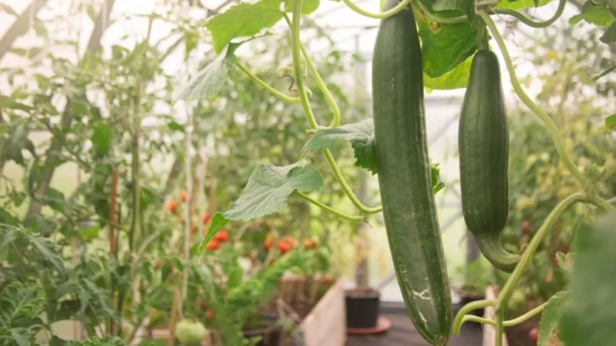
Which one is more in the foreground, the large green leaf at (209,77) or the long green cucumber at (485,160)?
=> The long green cucumber.
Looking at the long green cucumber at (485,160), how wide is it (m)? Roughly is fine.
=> 0.05m.
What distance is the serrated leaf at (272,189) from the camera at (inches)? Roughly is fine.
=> 38in.
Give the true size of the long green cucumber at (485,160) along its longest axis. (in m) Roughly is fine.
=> 0.23m.
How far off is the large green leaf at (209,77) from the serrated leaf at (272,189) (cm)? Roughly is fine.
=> 19cm.
